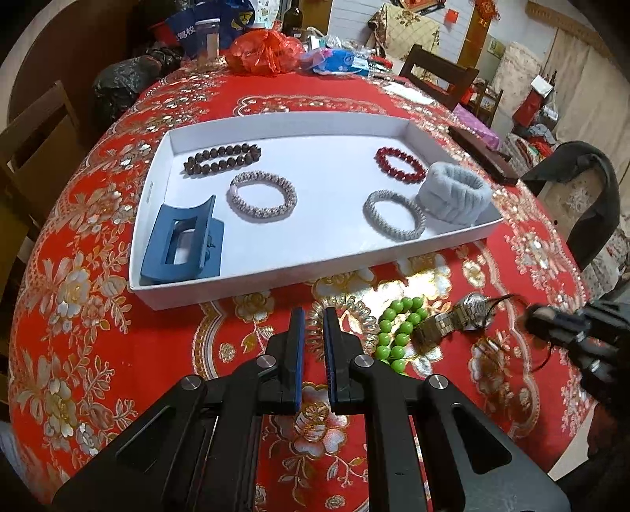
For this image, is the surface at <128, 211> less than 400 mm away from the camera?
yes
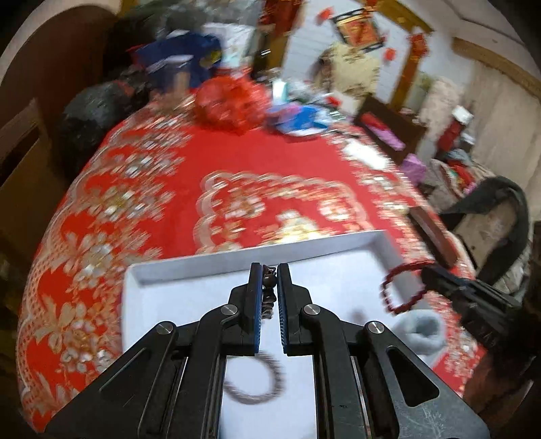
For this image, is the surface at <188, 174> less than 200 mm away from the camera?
no
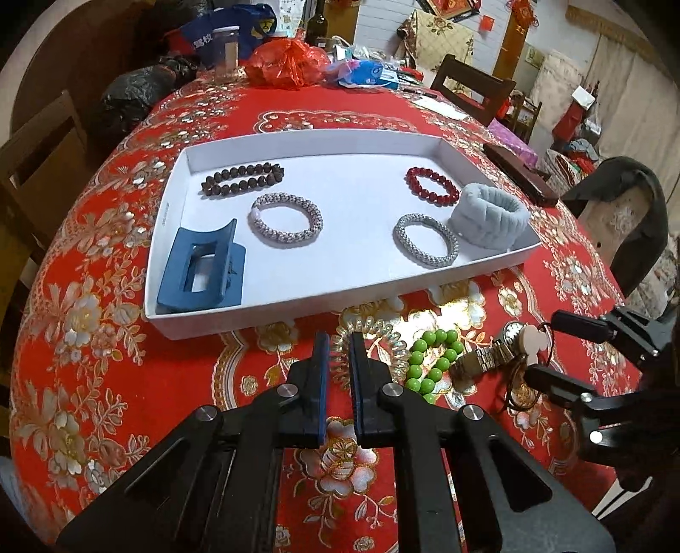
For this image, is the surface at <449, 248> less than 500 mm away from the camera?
yes
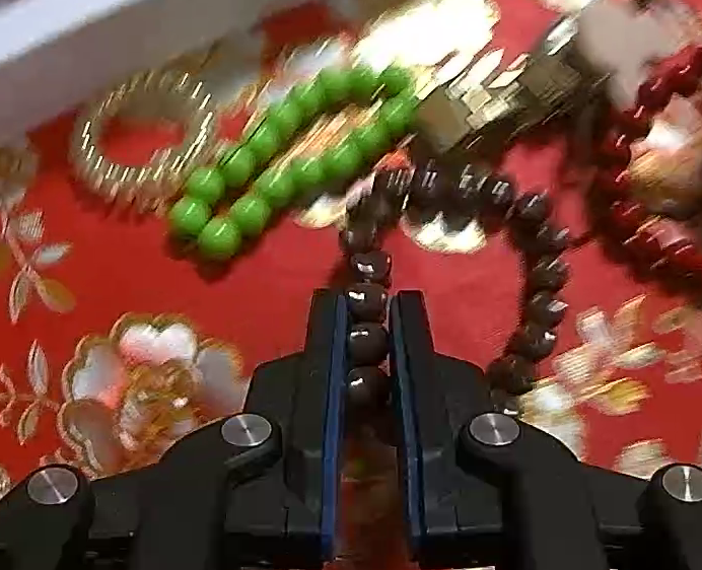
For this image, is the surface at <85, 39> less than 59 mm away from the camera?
no
